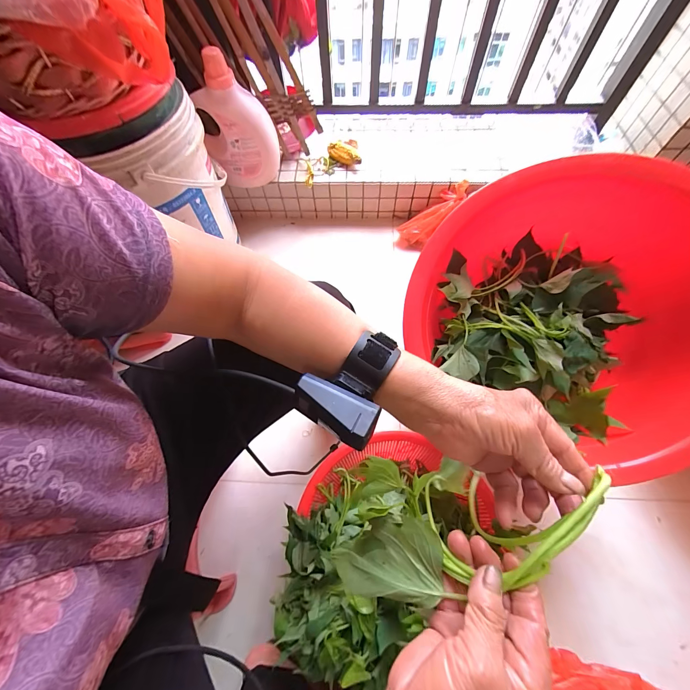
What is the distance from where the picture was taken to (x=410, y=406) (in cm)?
24.1

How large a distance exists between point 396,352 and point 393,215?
84.0cm

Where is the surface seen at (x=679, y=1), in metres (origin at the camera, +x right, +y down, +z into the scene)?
(0.698, -0.717, 0.630)

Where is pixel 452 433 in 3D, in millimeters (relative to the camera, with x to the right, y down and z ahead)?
(81, 67, 228)

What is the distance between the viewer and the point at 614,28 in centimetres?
74.8

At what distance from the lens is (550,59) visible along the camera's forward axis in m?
0.789

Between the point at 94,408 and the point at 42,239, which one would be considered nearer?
the point at 42,239

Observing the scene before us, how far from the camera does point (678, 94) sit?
730mm

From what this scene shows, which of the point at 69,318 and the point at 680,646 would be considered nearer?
the point at 69,318

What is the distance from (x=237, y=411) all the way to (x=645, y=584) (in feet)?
2.679

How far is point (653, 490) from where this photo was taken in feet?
2.055

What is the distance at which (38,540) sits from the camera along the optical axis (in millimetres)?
165

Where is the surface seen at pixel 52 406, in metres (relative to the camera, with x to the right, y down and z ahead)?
(-0.149, 0.031, 0.154)

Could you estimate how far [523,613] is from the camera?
0.194 meters

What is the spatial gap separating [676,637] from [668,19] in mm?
1240

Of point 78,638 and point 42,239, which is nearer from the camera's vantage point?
point 42,239

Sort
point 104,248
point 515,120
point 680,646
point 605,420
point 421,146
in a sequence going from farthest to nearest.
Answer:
point 421,146 > point 515,120 > point 680,646 > point 605,420 > point 104,248

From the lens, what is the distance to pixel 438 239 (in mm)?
390

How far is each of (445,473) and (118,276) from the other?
0.292 m

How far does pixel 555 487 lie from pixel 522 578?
6.4 cm

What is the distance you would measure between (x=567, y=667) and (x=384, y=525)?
33.4 cm

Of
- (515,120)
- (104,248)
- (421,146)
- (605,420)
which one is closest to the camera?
(104,248)

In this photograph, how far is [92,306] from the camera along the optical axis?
0.536 ft
